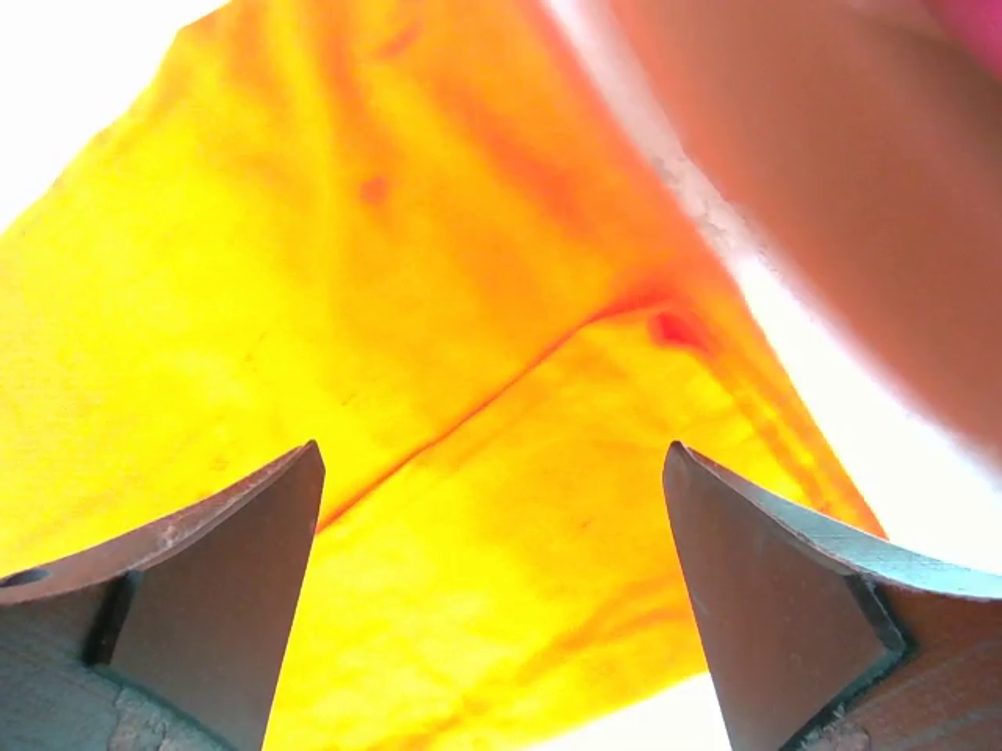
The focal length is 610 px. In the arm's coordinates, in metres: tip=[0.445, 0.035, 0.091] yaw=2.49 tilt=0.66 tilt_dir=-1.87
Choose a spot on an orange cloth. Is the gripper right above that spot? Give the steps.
Orange cloth: pixel (370, 230)
Spot straight below the gripper: (544, 384)
Gap right in the picture ≈ -0.063 m
Gap up in the picture ≈ 0.053 m
Picture right, in the arm's axes = (cos(yaw), sin(yaw)) = (cos(2.49), sin(2.49)) = (-0.795, 0.606)
Picture up, in the arm's axes = (-sin(yaw), cos(yaw)) = (-0.606, -0.795)
Move = gap right × picture right + gap up × picture up = -0.063 × (-0.795, 0.606) + 0.053 × (-0.606, -0.795) = (0.018, -0.080) m
Goal = tip + move = (0.445, 0.035) + (0.018, -0.080) = (0.463, -0.045) m
Distance to move = √(0.018² + (-0.080)²) = 0.082 m
Lined up (within 0.02 m)? 0.082 ≥ 0.02, so no
